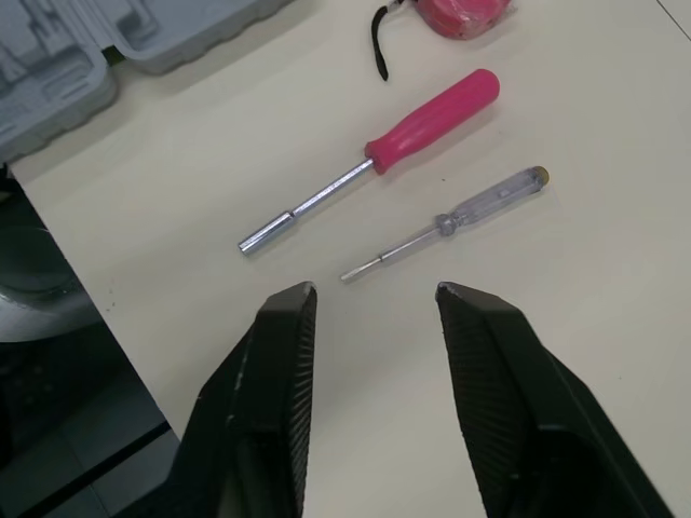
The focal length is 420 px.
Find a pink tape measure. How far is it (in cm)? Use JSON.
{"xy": [455, 18], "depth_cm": 24.6}
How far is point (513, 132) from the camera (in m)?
0.254
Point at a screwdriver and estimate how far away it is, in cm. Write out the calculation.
Position in the image: (473, 92)
Edge pixels: (240, 248), (497, 78)
Apparent size = √((497 − 240)² + (248 − 78)²) = 308 px
True size ≈ 17.6 cm
Distance from the camera = focal length × true size ÷ apparent size = 420 × 17.6 ÷ 308 = 24.0 cm
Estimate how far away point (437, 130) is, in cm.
23.3
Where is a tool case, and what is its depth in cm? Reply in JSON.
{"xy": [56, 78], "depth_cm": 23.1}
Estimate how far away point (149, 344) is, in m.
0.227
